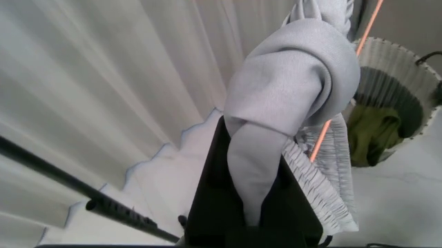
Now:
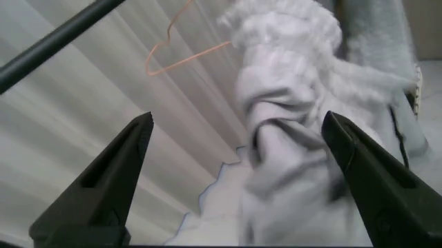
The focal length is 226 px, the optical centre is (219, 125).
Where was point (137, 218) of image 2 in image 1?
[119, 134]
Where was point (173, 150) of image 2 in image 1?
[172, 80]
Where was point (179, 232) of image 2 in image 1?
[154, 157]
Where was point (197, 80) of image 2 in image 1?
[221, 15]
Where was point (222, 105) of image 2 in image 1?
[236, 52]
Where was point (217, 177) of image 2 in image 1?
[205, 119]
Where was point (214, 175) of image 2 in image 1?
[203, 116]
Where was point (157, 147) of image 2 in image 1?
[157, 72]
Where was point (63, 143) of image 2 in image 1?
[60, 36]
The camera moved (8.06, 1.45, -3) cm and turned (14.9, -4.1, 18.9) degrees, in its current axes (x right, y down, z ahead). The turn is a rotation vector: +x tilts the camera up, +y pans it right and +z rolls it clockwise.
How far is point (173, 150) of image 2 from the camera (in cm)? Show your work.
In image 1: (172, 80)
Lens distortion: small
Corrected for the turn = (172, 80) rotated by (-14.9, 4.1, -18.9) degrees = (187, 153)
Parallax in x = 187 - 173 = 14 px
Pixels from centre = 187 - 219 = -32 px
Depth = (focal length * move right - pixels from centre * move ahead) / parallax = (226 * 8.06 - (-32) * (-3)) / 14 = (1821.56 - 96) / 14 = 1725.56 / 14 = 123.3 cm
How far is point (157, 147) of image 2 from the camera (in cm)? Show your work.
In image 1: (157, 72)
Lens distortion: small
Corrected for the turn = (157, 72) rotated by (-14.9, 4.1, -18.9) degrees = (171, 151)
Parallax in x = 171 - 157 = 14 px
Pixels from centre = 171 - 219 = -48 px
Depth = (focal length * move right - pixels from centre * move ahead) / parallax = (226 * 8.06 - (-48) * (-3)) / 14 = (1821.56 - 144) / 14 = 1677.56 / 14 = 119.8 cm
